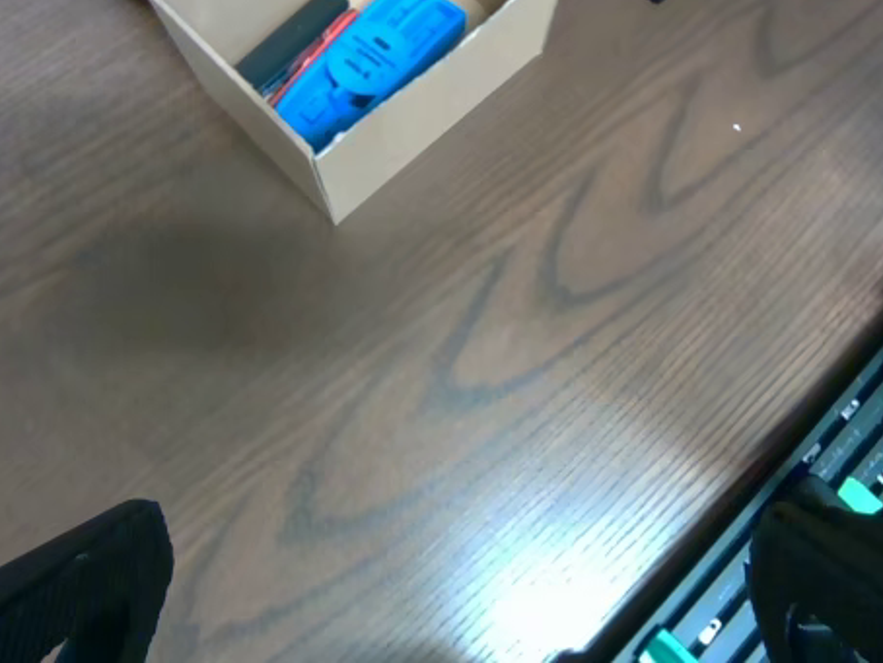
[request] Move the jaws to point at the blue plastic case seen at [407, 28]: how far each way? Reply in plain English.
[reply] You'd go 1.2 inches left and 2.3 inches up.
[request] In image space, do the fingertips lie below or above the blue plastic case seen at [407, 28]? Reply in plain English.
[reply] In the picture, the fingertips are below the blue plastic case seen at [407, 28].
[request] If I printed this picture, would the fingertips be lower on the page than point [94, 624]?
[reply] No.
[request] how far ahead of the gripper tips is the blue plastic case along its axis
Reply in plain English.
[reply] Around 15.1 inches to go.
